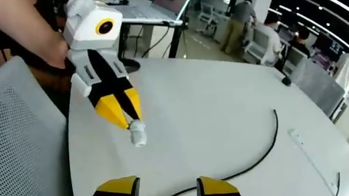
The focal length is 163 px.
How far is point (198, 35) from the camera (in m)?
3.974
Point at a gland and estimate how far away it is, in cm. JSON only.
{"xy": [136, 134], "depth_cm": 19.6}
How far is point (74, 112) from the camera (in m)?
0.306
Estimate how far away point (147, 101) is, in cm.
38.2
